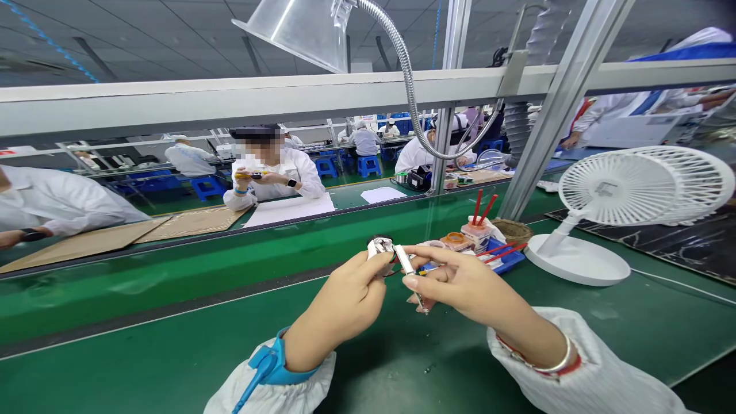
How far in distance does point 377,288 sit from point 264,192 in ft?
3.412

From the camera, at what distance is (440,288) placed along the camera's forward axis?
0.497ft

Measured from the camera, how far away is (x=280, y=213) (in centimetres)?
80.7

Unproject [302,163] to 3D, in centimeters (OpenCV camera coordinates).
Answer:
(-35.0, -29.6, 94.2)

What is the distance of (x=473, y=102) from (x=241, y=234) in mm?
1037

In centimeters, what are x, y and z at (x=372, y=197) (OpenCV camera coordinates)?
(1.9, -5.6, 90.0)

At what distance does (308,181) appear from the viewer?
0.941 meters

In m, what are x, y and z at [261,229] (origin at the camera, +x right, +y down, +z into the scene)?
(-0.428, 0.123, 0.713)

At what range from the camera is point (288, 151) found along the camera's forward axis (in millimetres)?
929

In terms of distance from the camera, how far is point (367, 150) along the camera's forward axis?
355.6cm

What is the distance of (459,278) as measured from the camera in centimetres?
16.6

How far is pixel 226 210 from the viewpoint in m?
0.950

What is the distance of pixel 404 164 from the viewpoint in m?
1.308

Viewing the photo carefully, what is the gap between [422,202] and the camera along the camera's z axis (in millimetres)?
1053
